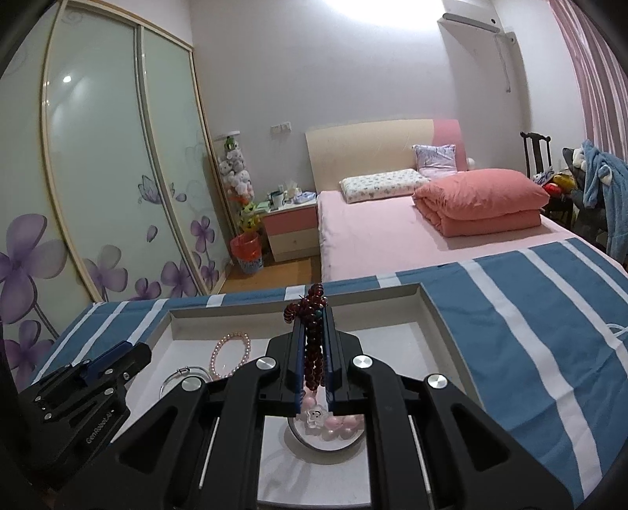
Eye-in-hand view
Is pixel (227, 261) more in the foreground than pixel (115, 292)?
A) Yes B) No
B)
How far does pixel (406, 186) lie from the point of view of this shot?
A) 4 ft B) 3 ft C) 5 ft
C)
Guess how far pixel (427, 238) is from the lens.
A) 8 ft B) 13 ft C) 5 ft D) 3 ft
D)
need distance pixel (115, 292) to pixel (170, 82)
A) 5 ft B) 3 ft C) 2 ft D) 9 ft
A)
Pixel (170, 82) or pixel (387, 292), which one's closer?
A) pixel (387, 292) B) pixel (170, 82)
A)
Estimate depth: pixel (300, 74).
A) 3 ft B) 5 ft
B)
